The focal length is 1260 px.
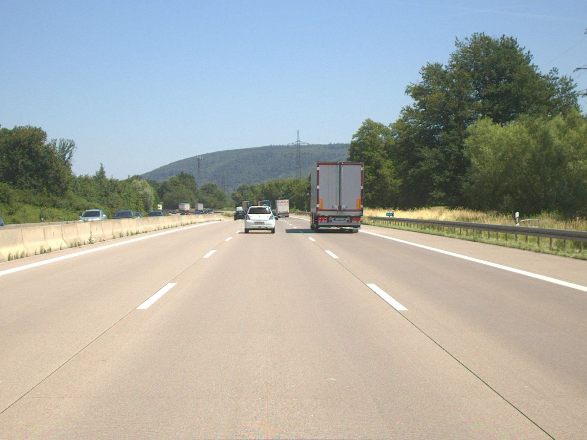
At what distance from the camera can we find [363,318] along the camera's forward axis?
1670cm

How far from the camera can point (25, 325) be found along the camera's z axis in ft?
50.5

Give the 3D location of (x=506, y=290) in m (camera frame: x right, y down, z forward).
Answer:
(3.71, 1.23, 21.97)

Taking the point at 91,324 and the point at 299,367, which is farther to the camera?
the point at 91,324

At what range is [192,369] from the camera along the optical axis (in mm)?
11370

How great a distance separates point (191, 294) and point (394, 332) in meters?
6.34

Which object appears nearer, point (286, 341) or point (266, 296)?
point (286, 341)

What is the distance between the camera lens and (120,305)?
60.7 ft

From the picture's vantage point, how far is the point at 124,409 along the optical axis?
918 centimetres

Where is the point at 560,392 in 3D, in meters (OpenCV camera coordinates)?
(2.16, 1.39, 10.23)

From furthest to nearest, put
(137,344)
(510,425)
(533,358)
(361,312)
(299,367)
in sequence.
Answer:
(361,312) > (137,344) > (533,358) > (299,367) > (510,425)

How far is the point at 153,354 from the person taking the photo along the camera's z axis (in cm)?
1268

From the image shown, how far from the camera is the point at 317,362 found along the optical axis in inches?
474

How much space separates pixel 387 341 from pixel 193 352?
2364mm

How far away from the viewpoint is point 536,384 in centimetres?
1063

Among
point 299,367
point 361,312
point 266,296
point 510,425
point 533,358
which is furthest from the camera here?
point 266,296

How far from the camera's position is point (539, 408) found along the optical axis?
31.1 feet

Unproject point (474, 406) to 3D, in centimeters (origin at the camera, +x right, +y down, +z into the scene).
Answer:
(138, 141, 958)

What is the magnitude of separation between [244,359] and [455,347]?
2443 millimetres

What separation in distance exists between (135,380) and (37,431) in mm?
2363

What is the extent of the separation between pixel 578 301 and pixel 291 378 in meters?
9.93

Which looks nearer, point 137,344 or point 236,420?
point 236,420

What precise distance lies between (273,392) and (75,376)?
1966 millimetres
